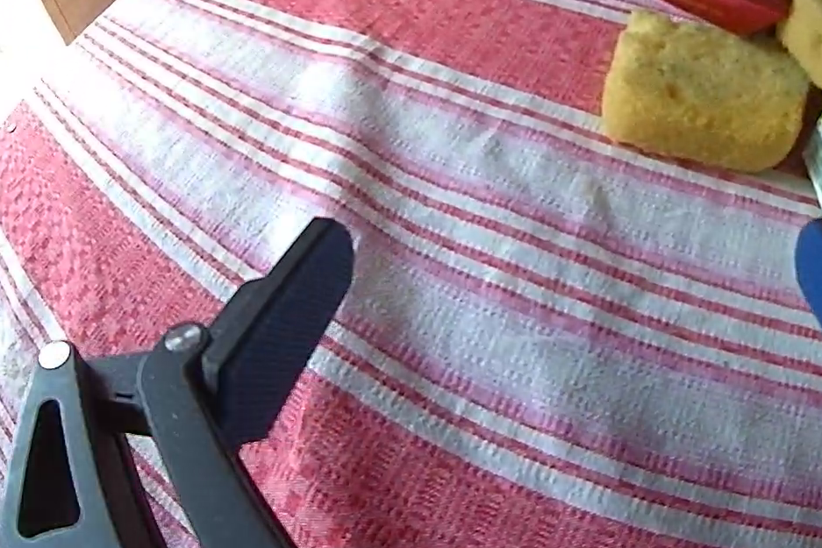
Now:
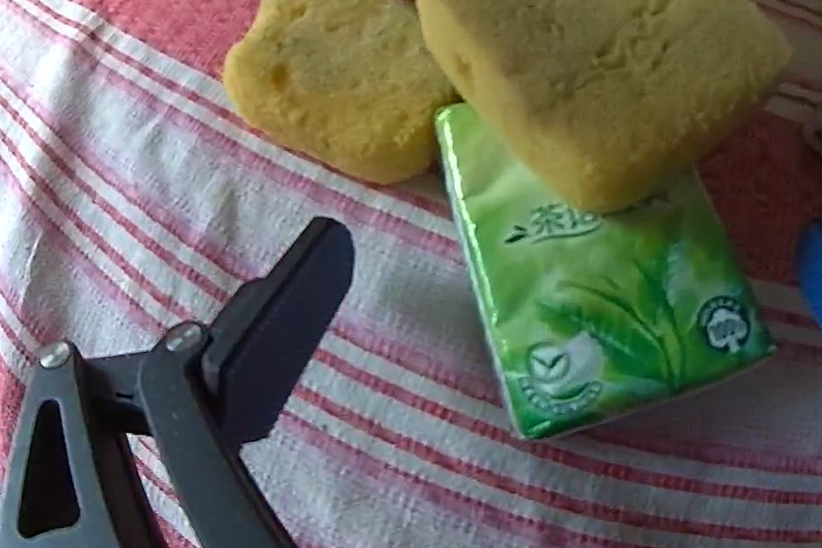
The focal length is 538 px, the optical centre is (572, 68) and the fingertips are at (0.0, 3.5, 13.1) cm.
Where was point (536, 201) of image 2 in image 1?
out of view
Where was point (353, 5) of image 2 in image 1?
[703, 41]
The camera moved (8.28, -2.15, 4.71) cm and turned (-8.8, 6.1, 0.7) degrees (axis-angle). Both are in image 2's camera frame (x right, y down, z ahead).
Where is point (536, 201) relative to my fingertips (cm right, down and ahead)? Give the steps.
Same point in image 1: out of view, so can't triangulate
Estimated depth ≈ 10.2 cm
Right of the camera = (x - centre x) · depth / focal length = (536 - 572) · 10.2 / 538 = -0.7 cm
Down from the camera = (y - centre y) · depth / focal length = (201 - 68) · 10.2 / 538 = 2.5 cm
Offset = (right, down, depth) - fingertips = (-0.7, 2.5, 10.2) - (0.0, 3.5, 13.1) = (-0.7, -1.0, -2.9) cm
Between the fingers? maybe
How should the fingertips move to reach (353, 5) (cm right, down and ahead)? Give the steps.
Same point in image 1: (703, 41)
Lens distortion: small
With the camera's turn undone = (703, 41) rotated by (8.8, -6.1, -0.7) degrees = (645, -43)
Parallax in x = 645 - 353 = 292 px
Pixels from centre = 645 - 572 = 73 px
Depth = (focal length · move right - pixels from centre · move ahead) / parallax = (538 · 8.28 - 73 · 4.71) / 292 = (4454.64 - 343.83) / 292 = 4110.81 / 292 = 14.1 cm
Right of the camera ≈ -6.1 cm
Down from the camera ≈ -1.8 cm
Offset = (right, down, depth) - fingertips = (-6.1, -1.8, 14.1) - (0.0, 3.5, 13.1) = (-6.1, -5.3, 1.0) cm
Between the fingers? no
